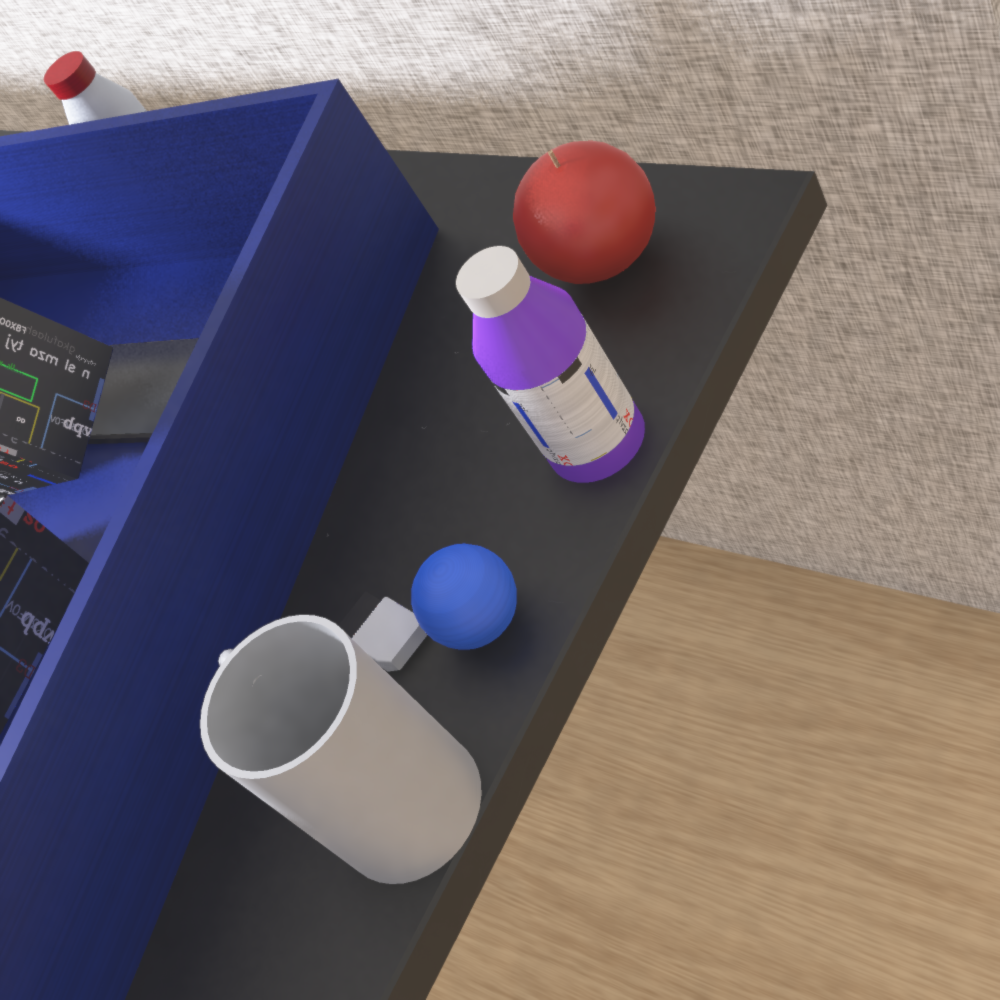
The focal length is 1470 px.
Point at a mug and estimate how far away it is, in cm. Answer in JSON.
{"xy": [364, 765], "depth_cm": 57.4}
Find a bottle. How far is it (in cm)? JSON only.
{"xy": [549, 368], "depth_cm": 65.7}
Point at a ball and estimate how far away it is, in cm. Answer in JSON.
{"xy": [464, 596], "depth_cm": 65.7}
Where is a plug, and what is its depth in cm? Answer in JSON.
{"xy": [383, 630], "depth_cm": 70.8}
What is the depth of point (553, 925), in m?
1.592
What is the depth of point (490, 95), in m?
1.217
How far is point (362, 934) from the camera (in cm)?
63.2
